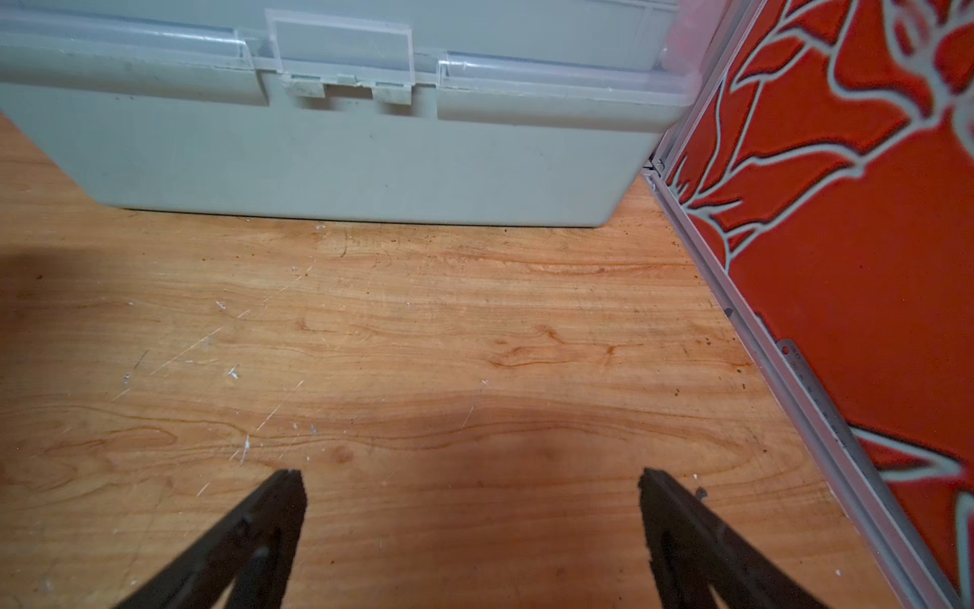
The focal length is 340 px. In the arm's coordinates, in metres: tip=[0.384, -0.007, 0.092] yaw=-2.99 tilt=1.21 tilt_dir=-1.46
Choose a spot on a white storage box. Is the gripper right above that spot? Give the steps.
White storage box: at (326, 108)
Where the gripper would land: (460, 548)
Error right in the picture ≈ -0.093 m
Error up in the picture ≈ 0.183 m
Picture right, in the arm's axes = (cos(yaw), sin(yaw)) = (cos(-2.99), sin(-2.99)) = (-0.989, -0.151)
Picture up, in the arm's axes = (-sin(yaw), cos(yaw)) = (0.151, -0.989)
Move = error right × picture right + error up × picture up = -0.093 × (-0.989, -0.151) + 0.183 × (0.151, -0.989) = (0.120, -0.167) m
New position = tip + move = (0.384, -0.007) + (0.120, -0.167) = (0.504, -0.174) m
Length of the move = √(0.120² + (-0.167)²) = 0.206 m
Lined up (within 0.02 m)? 0.206 ≥ 0.02, so no
